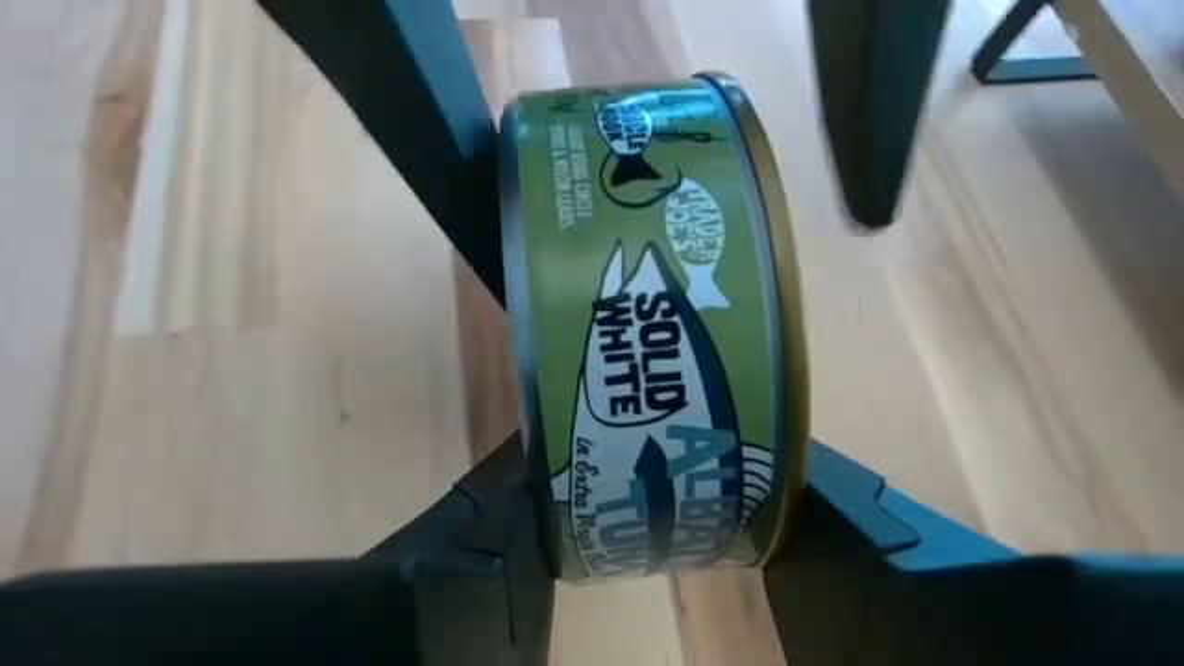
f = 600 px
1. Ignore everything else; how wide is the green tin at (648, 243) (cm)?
3.3
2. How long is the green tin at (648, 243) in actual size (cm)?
6.7
